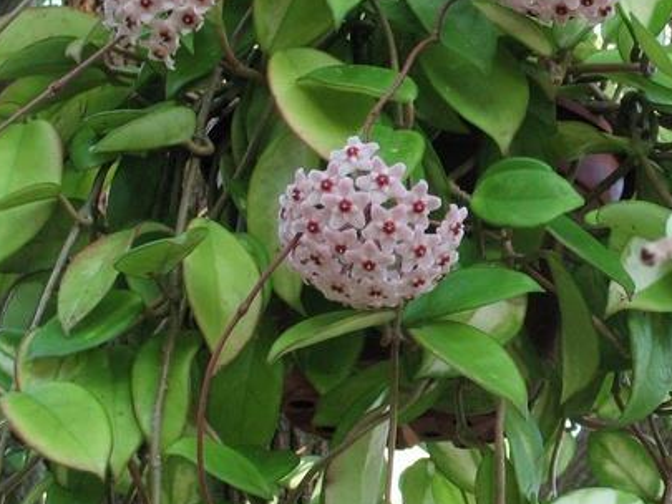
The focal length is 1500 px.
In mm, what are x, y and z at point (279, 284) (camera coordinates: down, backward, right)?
(12, -563, -21)

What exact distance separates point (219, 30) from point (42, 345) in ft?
0.47

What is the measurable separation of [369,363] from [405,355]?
37 mm

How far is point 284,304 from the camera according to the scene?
60cm

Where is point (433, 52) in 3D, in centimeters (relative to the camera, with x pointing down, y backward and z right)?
(-8, -59, 4)

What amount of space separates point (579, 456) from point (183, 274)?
829mm

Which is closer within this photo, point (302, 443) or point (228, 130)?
point (228, 130)

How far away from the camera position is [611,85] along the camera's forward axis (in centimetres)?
66

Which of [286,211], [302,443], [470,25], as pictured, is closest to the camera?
[286,211]

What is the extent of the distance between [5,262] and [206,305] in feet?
0.41

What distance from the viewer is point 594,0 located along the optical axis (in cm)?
55

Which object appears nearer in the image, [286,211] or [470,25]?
[286,211]

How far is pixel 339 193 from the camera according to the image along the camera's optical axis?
479 mm

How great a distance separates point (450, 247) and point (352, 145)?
0.05m

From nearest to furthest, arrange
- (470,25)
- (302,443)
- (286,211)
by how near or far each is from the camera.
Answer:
(286,211) < (470,25) < (302,443)

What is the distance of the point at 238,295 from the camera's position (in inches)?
21.3

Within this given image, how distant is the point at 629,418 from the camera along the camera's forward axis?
55cm

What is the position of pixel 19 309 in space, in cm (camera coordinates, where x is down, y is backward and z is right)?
(2, -66, -14)

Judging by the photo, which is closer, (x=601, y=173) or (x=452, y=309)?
(x=452, y=309)

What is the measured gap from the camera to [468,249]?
580 mm

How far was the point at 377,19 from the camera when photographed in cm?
63

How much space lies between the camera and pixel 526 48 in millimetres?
607

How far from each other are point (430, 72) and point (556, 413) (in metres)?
0.15
